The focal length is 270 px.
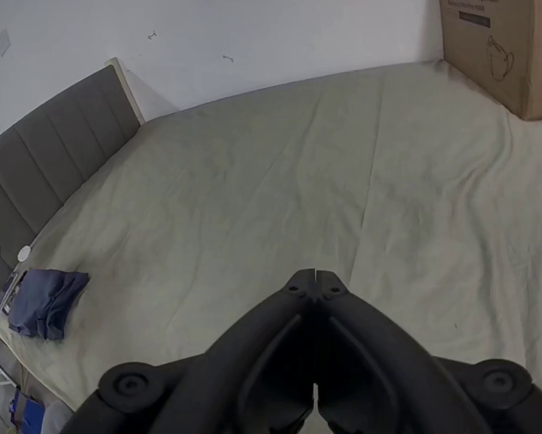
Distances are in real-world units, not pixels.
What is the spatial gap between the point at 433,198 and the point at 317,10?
0.871 m

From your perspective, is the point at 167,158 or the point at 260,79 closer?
the point at 167,158

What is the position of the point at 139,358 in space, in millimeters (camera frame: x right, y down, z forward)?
(-191, 209, 331)

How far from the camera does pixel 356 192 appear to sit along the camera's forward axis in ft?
1.425

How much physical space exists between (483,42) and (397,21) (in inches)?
15.96

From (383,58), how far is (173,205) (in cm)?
94.6

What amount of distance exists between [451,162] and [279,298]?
18.12 inches

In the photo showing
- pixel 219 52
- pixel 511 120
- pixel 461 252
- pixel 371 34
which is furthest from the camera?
pixel 219 52

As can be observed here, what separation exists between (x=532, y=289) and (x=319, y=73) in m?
1.042

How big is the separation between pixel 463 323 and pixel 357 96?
2.248ft

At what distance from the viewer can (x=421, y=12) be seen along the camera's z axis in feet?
2.286

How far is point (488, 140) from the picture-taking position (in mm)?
404

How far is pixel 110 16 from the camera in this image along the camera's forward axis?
0.903 m

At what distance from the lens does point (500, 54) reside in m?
0.417

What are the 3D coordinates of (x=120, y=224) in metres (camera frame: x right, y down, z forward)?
(-0.366, 0.032, 0.595)

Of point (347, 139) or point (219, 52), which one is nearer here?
point (347, 139)

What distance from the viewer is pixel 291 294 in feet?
0.317

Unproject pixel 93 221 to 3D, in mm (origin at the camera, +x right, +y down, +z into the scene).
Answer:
(-493, 36, 652)

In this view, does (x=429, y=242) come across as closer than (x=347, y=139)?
Yes

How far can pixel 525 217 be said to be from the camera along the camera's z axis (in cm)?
27.1

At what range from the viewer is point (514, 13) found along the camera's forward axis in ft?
0.952

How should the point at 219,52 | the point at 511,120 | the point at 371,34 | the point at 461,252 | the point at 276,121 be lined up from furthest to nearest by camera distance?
the point at 219,52
the point at 371,34
the point at 276,121
the point at 511,120
the point at 461,252

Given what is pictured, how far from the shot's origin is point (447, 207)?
0.344 m
